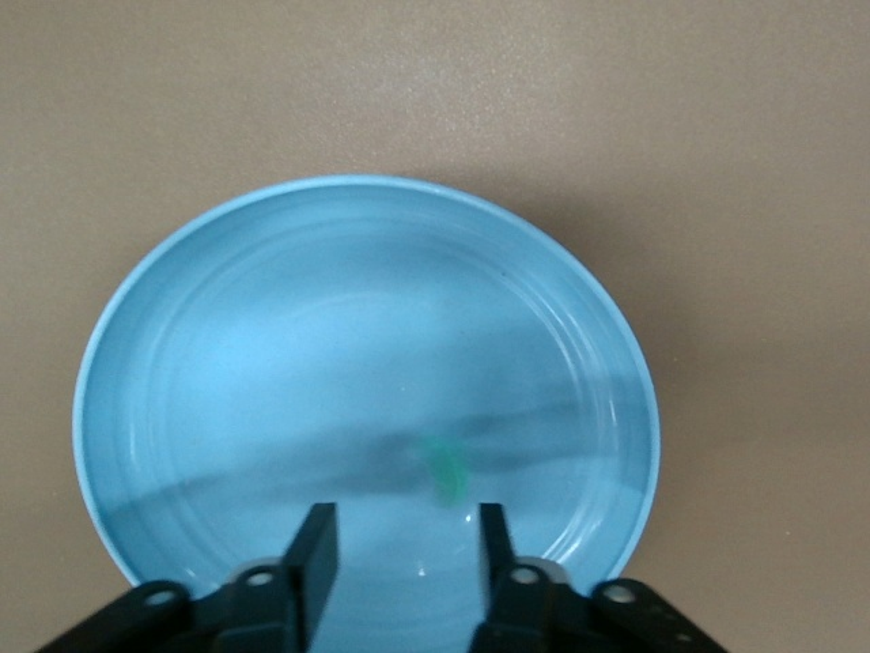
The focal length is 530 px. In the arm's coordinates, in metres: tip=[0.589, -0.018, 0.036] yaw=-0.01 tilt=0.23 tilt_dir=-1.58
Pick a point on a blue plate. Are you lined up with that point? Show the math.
Blue plate: pixel (375, 346)
Spot straight below the gripper: (411, 465)
Offset right in the image ≈ -0.010 m
Offset up in the image ≈ 0.047 m
Image right, in the arm's axes = (cos(yaw), sin(yaw)) = (cos(-0.01), sin(-0.01)) = (1.000, -0.010)
Image up, in the arm's axes = (-sin(yaw), cos(yaw)) = (0.010, 1.000)
Move = offset right × image right + offset up × image up = -0.010 × (1.000, -0.010) + 0.047 × (0.010, 1.000) = (-0.010, 0.047) m
Goal = tip + move = (0.589, -0.018) + (-0.010, 0.047) = (0.579, 0.029) m
Length of the move = √((-0.010)² + 0.047²) = 0.048 m
Lined up (within 0.02 m)? 0.048 ≥ 0.02, so no
